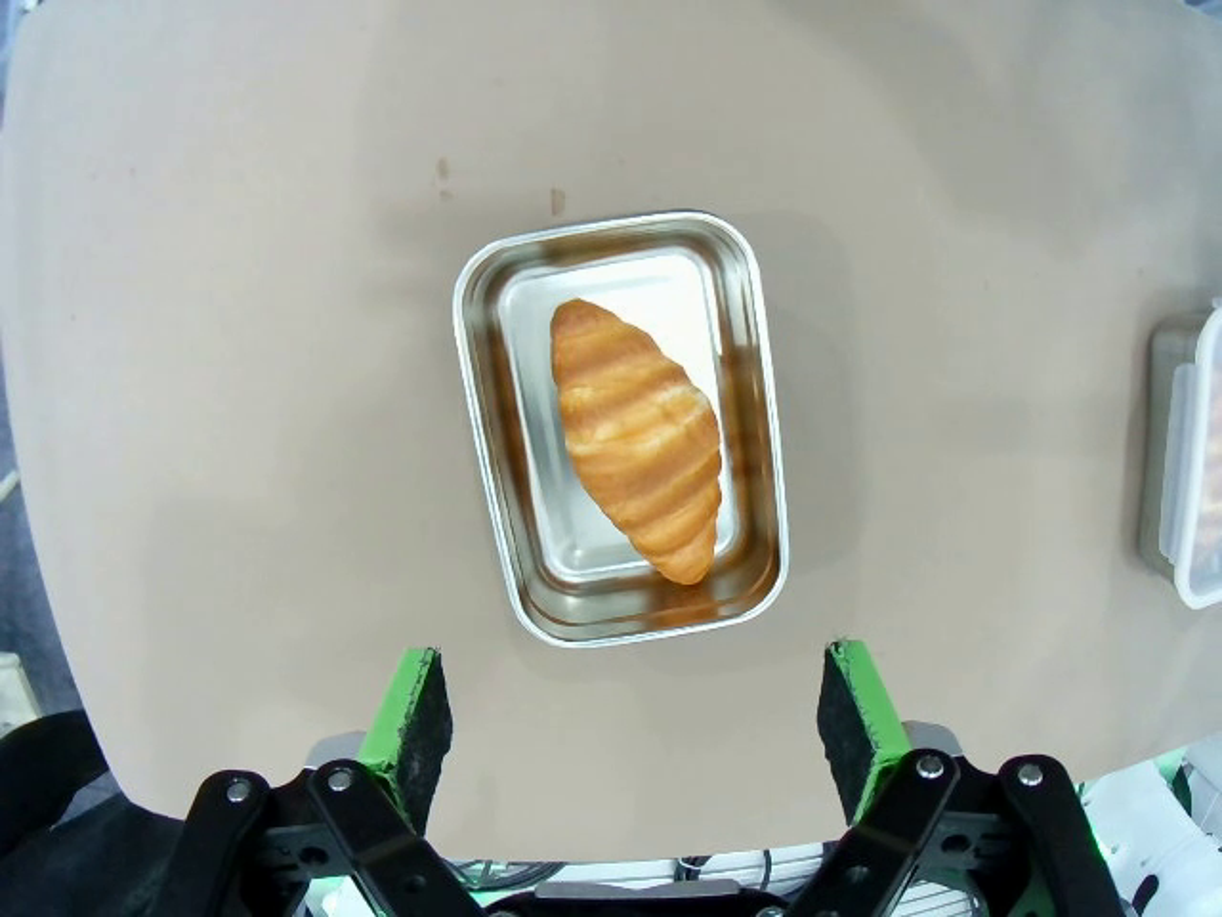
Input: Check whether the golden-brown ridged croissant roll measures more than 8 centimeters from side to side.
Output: No.
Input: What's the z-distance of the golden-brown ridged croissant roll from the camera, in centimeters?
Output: Roughly 29.7 centimeters from the viewpoint.
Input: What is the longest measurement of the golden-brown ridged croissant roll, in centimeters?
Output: That's around 12.8 centimeters.
